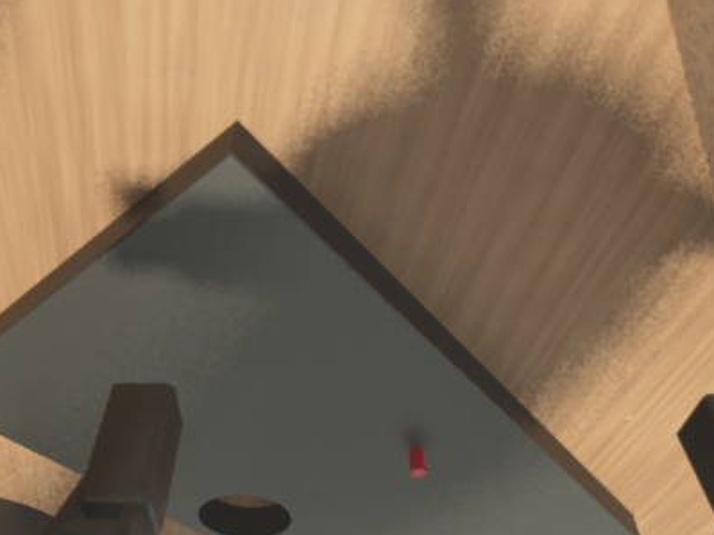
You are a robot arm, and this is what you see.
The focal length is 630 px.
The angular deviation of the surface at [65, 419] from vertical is 90°.
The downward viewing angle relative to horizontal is 48°.
